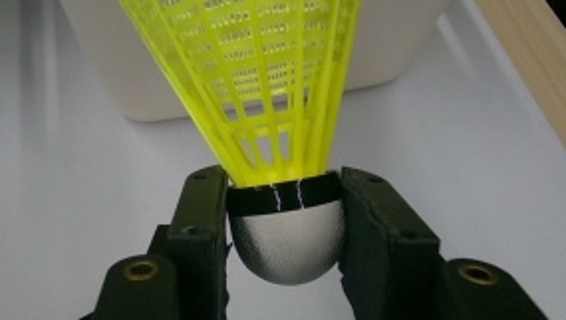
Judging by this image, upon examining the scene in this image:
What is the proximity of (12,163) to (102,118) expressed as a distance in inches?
2.86

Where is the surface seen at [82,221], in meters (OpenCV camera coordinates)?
(-0.140, 0.043, 0.287)

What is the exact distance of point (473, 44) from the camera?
40.4cm

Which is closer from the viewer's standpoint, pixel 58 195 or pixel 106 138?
pixel 58 195

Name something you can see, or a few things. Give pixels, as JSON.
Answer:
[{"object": "yellow shuttlecock", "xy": [267, 50]}]

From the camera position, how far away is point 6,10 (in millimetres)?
353

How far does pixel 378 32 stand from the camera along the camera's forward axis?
290 mm

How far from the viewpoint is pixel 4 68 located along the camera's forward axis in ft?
1.082

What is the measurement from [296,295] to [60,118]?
0.723 ft

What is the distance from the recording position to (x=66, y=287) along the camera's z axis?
0.267 metres

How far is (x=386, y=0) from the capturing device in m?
0.263

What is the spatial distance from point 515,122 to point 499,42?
0.083m

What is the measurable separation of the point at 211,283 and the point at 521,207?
12.92 inches

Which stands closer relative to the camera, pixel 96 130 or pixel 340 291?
pixel 340 291

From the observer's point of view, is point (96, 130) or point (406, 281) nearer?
point (406, 281)

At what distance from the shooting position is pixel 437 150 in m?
0.351

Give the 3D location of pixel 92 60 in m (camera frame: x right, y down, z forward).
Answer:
(-0.115, -0.060, 0.251)

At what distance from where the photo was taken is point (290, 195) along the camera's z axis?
8.7 centimetres
